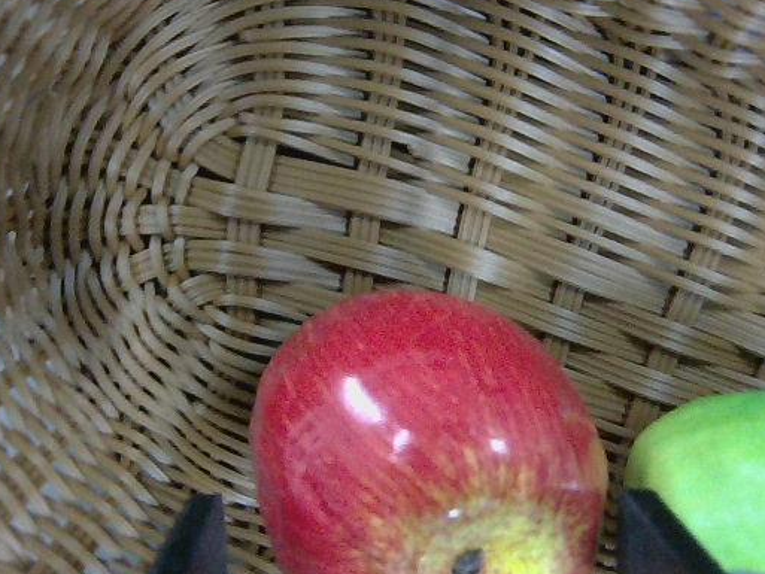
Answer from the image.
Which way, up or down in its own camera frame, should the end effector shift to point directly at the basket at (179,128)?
Up
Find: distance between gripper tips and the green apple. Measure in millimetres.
74 mm
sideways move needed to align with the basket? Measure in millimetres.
62 mm left
